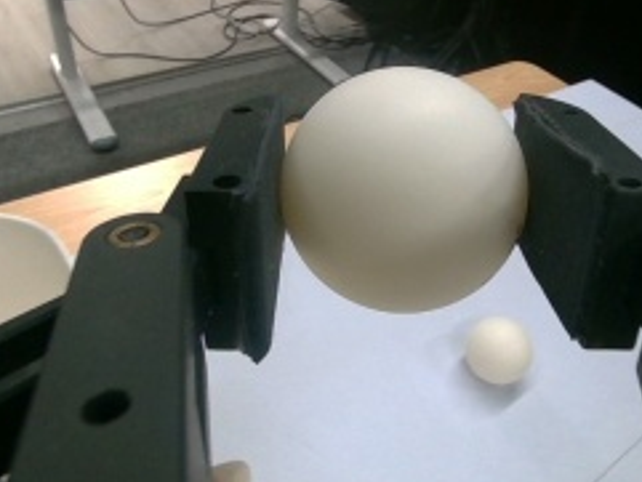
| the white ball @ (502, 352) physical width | 3.7 centimeters. |
